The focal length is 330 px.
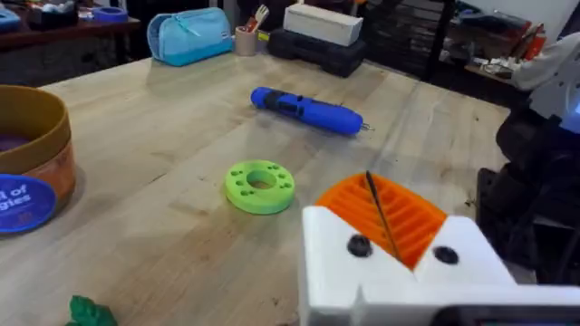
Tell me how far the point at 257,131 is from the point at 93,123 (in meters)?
0.241

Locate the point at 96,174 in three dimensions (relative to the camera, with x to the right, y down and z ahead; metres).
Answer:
(-0.230, 0.010, 0.398)

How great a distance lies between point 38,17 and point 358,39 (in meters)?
1.131

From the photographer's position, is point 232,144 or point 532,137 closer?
point 532,137

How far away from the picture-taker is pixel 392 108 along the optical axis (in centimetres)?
69.5

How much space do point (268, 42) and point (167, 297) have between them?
708 mm

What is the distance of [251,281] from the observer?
312mm

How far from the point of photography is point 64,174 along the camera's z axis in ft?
1.057

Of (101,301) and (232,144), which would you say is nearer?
(101,301)

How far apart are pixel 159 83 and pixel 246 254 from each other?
42.7 cm

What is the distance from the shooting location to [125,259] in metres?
0.311

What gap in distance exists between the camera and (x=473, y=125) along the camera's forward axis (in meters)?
0.689

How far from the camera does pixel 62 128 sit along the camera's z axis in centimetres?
30.4

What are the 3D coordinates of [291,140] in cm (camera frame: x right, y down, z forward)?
(0.6, -4.1, 52.9)

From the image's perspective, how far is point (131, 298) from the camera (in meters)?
0.282

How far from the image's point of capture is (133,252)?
12.53 inches

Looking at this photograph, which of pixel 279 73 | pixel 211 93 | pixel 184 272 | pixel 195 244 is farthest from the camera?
pixel 279 73

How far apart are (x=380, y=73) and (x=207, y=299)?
29.36 inches

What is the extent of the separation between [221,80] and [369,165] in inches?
14.08

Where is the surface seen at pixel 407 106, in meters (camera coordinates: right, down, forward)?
(0.260, -0.130, 0.716)

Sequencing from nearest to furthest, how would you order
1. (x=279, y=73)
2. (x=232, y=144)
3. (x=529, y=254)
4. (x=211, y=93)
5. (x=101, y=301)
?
(x=101, y=301) → (x=529, y=254) → (x=232, y=144) → (x=211, y=93) → (x=279, y=73)

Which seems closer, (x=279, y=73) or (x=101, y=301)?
(x=101, y=301)

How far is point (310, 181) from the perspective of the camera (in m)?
0.451
